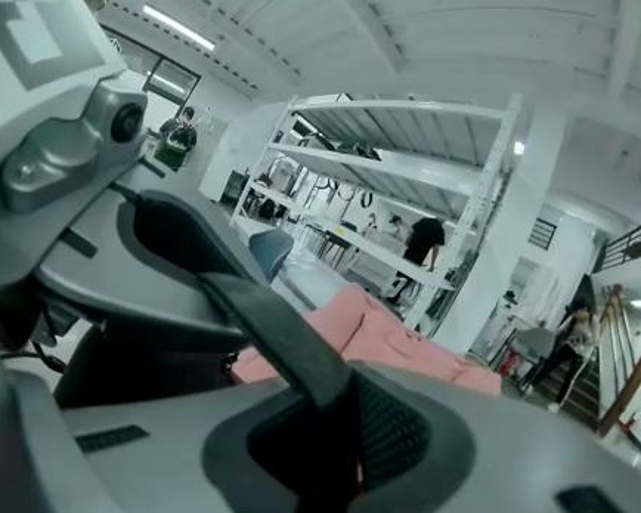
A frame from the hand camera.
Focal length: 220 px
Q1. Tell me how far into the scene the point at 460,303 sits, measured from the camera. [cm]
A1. It's about 112.2 cm away.

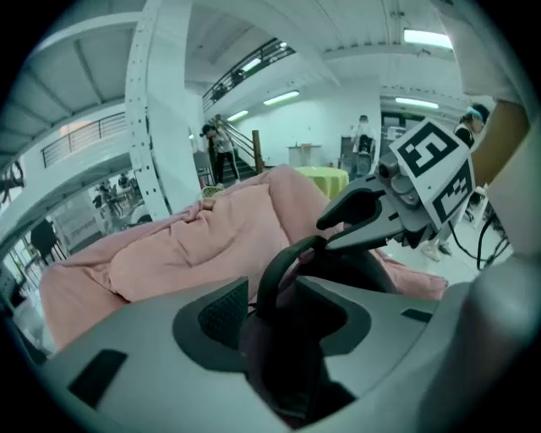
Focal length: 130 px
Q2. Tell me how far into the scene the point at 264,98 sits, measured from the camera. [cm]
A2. It's about 325.9 cm away.

